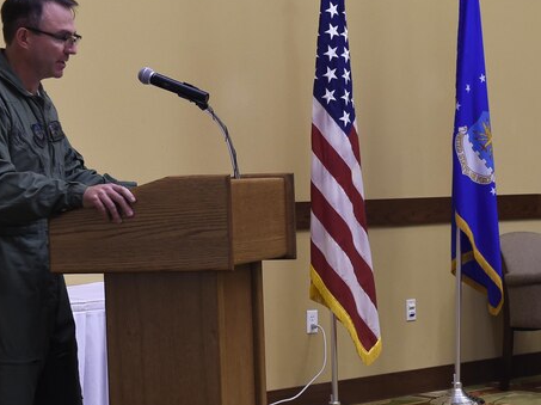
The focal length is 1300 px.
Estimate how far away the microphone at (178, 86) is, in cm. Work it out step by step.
Opposite edges: (138, 71), (208, 102)
Actual span parallel to the image plane: about 18.6 cm
Span in pixels = sqrt((208 - 138)^2 + (102 - 71)^2) = 77 px
Distance from the camera = focal length * actual span / span in pixels = 1300 * 18.6 / 77 = 314.0 cm
